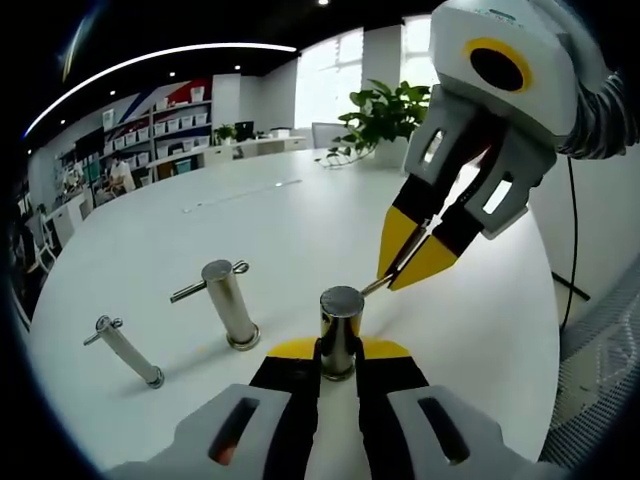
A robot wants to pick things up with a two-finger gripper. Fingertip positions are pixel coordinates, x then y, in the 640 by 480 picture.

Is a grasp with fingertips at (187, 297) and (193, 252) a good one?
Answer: No

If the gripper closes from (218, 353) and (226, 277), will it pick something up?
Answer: Yes

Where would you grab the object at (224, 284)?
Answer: [[166, 323], [281, 296]]

